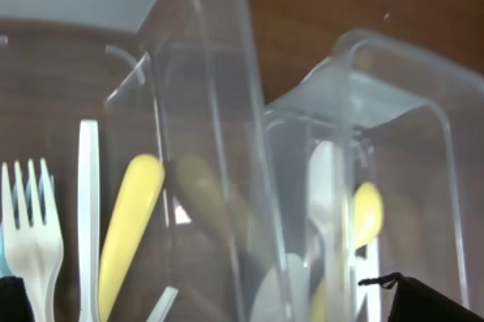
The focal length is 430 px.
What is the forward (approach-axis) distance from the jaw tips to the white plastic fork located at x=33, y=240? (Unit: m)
About 0.095m along the axis.
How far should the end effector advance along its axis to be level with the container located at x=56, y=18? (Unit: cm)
17.5cm.
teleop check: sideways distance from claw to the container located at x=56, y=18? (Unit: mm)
Something like 87mm left.
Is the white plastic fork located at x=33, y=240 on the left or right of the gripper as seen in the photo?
It's left for the white plastic fork located at x=33, y=240.
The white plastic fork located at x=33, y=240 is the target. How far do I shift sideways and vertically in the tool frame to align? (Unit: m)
The sideways and vertical offset from the gripper's axis to the white plastic fork located at x=33, y=240 is 0.087m left and 0.060m down.
